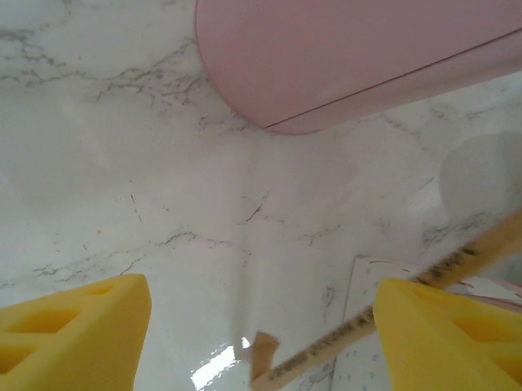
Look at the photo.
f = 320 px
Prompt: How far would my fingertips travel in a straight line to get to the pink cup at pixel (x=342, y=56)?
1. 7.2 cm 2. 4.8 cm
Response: 1.

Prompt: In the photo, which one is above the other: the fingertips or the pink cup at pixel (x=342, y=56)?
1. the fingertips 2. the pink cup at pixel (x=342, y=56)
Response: 2.

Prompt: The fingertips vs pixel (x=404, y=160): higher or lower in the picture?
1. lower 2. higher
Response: 1.

